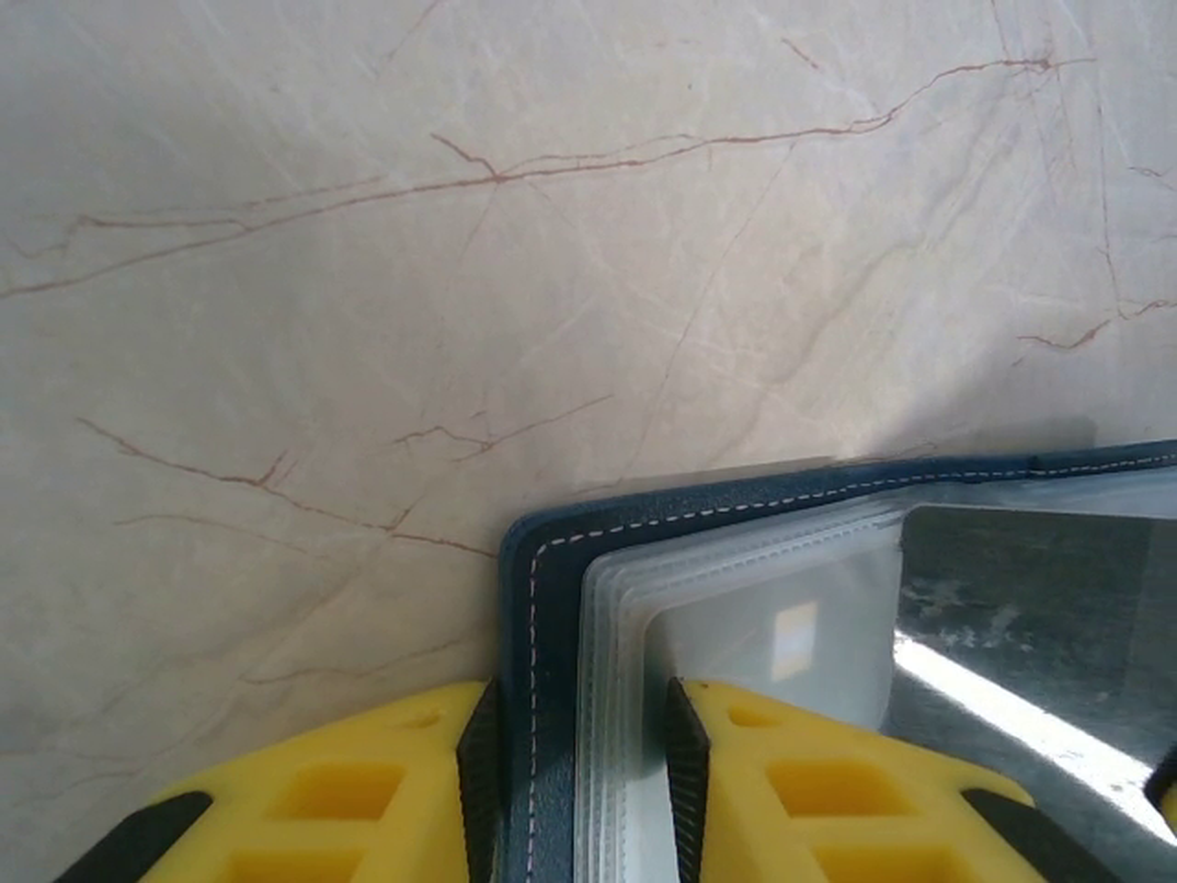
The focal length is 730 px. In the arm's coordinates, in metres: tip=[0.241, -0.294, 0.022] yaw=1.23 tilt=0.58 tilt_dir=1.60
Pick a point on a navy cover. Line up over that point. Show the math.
Navy cover: pixel (543, 607)
Where the gripper would land: (584, 717)
Gap right in the picture ≈ -0.005 m
Gap up in the picture ≈ 0.016 m
Picture right, in the arm's axes = (cos(yaw), sin(yaw)) = (cos(1.23), sin(1.23)) = (0.334, 0.942)
Picture up, in the arm's axes = (-sin(yaw), cos(yaw)) = (-0.942, 0.334)
Move = gap right × picture right + gap up × picture up = -0.005 × (0.334, 0.942) + 0.016 × (-0.942, 0.334) = (-0.017, 0.001) m
New position = tip + move = (0.241, -0.294) + (-0.017, 0.001) = (0.224, -0.293) m
Length of the move = √((-0.017)² + 0.001²) = 0.017 m
Lined up before moving (within 0.02 m)? 0.017 < 0.02, so yes
